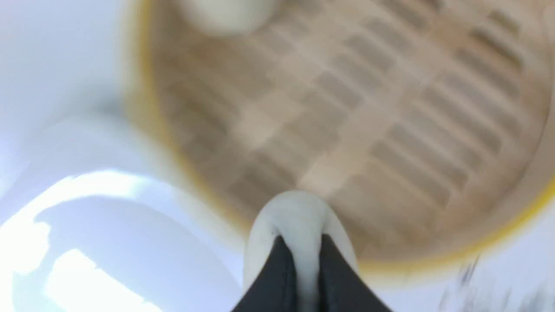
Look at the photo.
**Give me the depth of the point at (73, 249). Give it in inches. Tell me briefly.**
The range from the camera to the point at (73, 249) is 11.1 in.

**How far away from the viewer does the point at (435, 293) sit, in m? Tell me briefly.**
Seen from the camera, the point at (435, 293) lies at a depth of 0.247 m.

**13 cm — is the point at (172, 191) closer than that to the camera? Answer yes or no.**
No.

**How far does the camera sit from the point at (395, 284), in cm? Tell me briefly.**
The camera sees the point at (395, 284) at a depth of 24.9 cm.

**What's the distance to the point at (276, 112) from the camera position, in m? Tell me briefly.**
Measured from the camera, the point at (276, 112) is 0.249 m away.

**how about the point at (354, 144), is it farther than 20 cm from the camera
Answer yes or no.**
Yes.

